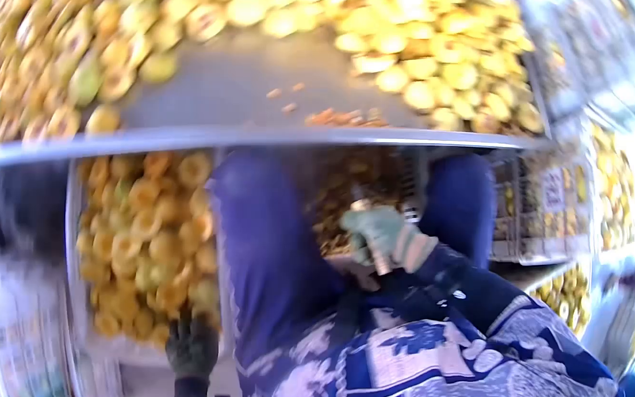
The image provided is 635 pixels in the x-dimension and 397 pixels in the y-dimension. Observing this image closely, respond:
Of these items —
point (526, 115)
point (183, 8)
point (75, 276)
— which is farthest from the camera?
point (526, 115)

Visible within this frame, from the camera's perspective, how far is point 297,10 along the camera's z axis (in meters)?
0.43

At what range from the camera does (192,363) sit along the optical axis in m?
0.44

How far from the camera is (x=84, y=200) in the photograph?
49.3 centimetres

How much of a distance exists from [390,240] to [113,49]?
543 mm

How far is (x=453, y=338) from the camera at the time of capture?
0.898ft

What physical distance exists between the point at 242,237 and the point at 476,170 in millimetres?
412

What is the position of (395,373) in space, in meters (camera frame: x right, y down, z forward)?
(0.076, 0.163, 0.233)

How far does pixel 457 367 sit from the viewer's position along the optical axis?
222 mm

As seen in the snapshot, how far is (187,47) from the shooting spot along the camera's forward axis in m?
0.45

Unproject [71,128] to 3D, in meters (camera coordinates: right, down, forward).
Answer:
(-0.400, -0.109, 0.345)

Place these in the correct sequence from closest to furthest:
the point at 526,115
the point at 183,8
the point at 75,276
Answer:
the point at 183,8 → the point at 75,276 → the point at 526,115

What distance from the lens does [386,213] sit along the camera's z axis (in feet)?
1.37

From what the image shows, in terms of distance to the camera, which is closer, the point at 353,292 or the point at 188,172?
the point at 353,292

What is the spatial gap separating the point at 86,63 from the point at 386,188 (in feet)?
2.36

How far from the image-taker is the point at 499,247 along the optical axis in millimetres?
764

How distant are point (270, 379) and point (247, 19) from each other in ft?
1.93

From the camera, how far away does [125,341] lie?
1.600 ft

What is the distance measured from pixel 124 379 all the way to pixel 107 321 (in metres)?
0.39

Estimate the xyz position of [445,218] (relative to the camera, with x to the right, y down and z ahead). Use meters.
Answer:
(0.222, 0.037, 0.475)

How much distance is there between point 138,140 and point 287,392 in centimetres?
42.4
